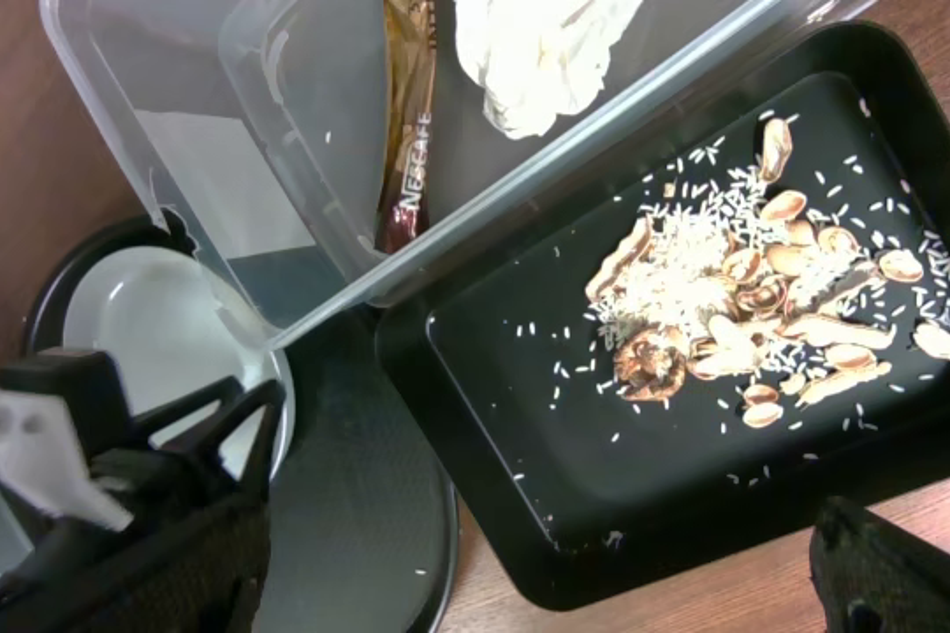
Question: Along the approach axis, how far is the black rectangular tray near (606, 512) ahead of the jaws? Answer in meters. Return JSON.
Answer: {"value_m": 0.180}

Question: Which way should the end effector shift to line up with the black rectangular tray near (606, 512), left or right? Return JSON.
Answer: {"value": "right"}

